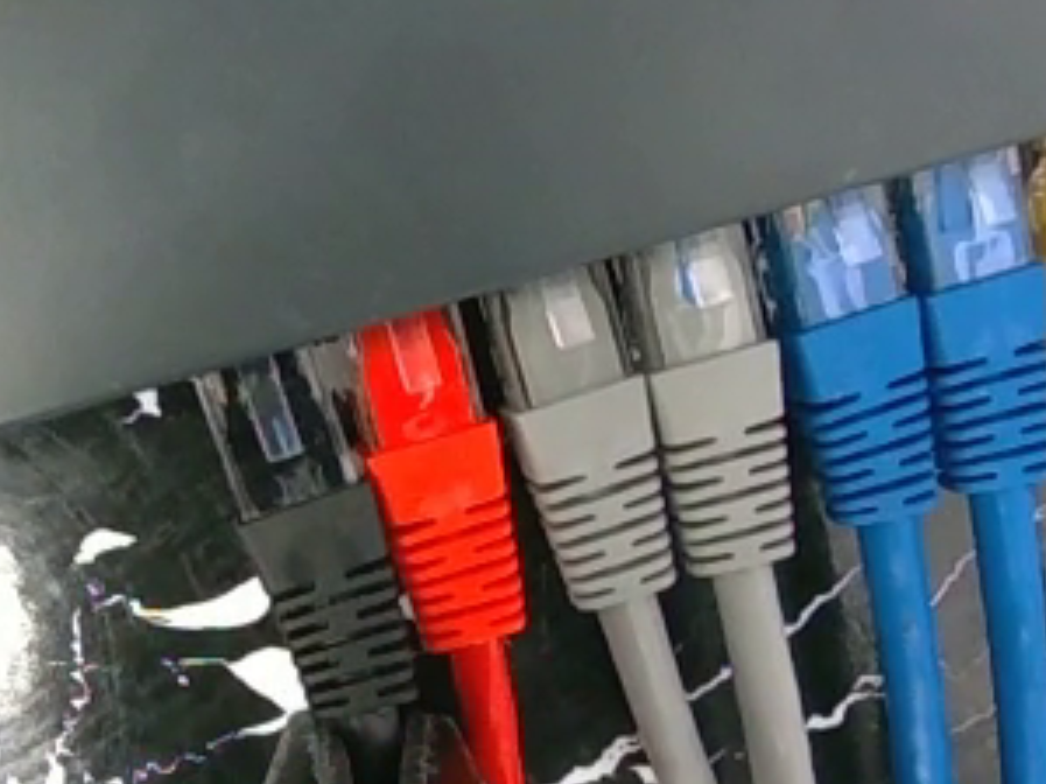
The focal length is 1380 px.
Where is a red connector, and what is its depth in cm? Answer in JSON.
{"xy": [435, 453], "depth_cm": 12.8}
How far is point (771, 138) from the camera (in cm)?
12.2
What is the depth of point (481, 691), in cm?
14.0
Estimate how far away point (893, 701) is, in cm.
15.0
